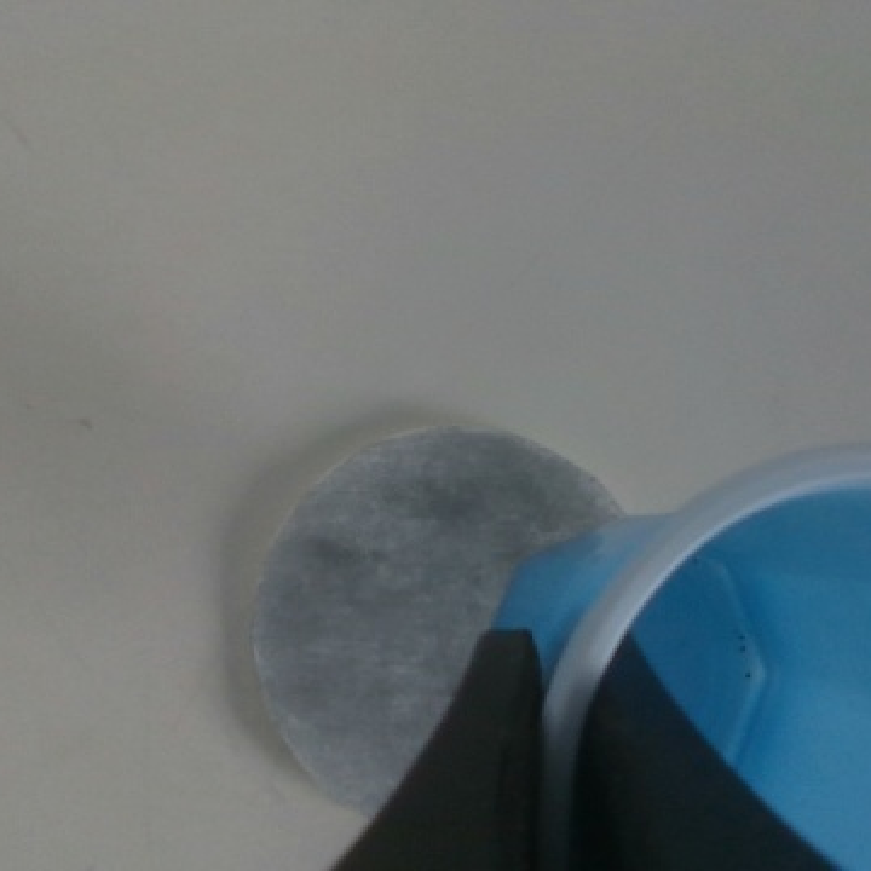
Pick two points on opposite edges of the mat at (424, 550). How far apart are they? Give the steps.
True span ~ 8.3 cm
Edge pixels: (277, 729), (518, 436)
Span in pixels = sqrt((518 - 277)**2 + (729 - 436)**2) = 379 px
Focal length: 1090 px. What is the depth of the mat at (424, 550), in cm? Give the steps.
Depth = focal length * true span / span in pixels = 1090 * 8.3 / 379 = 23.9 cm
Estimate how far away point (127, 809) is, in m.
0.231
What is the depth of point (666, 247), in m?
0.270
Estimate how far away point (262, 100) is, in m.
0.252
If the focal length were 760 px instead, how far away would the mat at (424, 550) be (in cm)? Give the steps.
Depth = focal length * true span / span in pixels = 760 * 8.3 / 379 = 16.6 cm
